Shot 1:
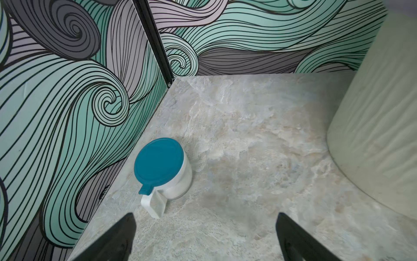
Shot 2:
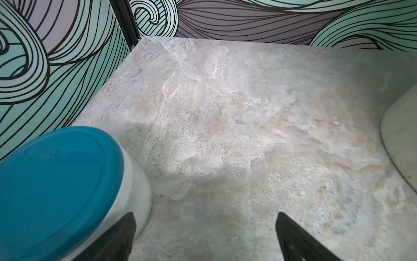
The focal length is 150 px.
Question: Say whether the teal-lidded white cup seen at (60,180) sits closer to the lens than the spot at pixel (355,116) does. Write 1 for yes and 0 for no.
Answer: 1

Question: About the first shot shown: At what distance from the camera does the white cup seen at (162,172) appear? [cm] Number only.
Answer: 22.9

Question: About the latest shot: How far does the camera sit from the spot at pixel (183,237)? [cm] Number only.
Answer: 14.1

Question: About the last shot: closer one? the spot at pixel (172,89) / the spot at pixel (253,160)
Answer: spot at pixel (253,160)

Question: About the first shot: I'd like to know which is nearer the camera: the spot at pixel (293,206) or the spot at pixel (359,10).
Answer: spot at pixel (293,206)

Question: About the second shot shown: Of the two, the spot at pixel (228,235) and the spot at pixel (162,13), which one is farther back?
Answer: spot at pixel (162,13)

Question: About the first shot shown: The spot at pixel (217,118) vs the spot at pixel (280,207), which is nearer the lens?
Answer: spot at pixel (280,207)

